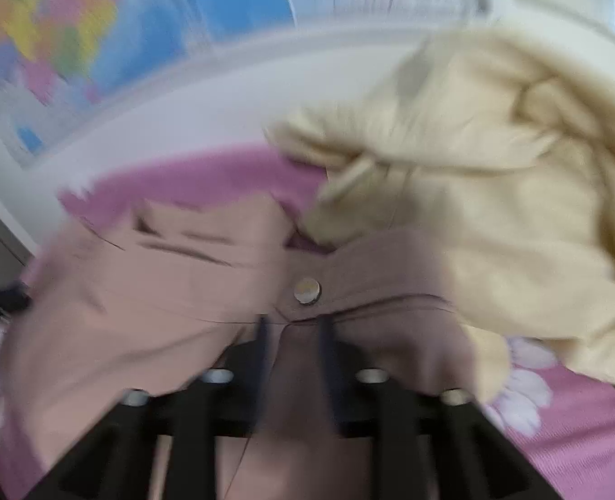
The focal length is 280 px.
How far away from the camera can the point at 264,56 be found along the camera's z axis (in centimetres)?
18.8

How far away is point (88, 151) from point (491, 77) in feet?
1.58

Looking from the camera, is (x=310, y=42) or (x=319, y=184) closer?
(x=310, y=42)

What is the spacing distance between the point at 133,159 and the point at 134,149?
19 mm

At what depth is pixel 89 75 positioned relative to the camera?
207 mm

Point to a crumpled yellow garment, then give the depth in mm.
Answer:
(494, 166), 110 mm

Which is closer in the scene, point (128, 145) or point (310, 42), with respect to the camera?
point (310, 42)

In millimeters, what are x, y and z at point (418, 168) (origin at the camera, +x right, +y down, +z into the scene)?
(55, -40, 127)

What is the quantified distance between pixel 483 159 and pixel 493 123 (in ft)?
0.07

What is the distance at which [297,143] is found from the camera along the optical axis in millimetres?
166

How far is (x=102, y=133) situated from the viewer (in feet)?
0.92

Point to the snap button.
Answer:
[307,289]

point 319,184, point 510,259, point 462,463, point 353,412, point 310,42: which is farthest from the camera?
point 319,184

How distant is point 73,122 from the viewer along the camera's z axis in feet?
0.88

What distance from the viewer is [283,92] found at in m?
0.21

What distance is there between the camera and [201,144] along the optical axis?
27.4cm

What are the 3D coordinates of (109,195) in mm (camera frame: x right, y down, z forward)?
(-302, -87, 346)

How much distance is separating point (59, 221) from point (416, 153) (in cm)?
80.6

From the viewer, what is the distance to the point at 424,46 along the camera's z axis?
15.1 centimetres
